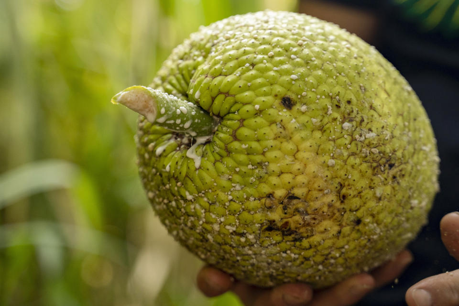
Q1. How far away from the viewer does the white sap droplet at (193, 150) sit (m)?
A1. 0.316 meters

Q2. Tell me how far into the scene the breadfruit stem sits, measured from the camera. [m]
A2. 0.291 meters

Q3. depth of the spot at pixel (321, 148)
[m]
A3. 0.295 meters

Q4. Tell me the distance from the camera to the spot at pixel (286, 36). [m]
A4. 0.312 meters

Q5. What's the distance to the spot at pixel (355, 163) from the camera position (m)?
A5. 0.300 meters

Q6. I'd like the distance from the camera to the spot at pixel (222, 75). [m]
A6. 0.308 meters

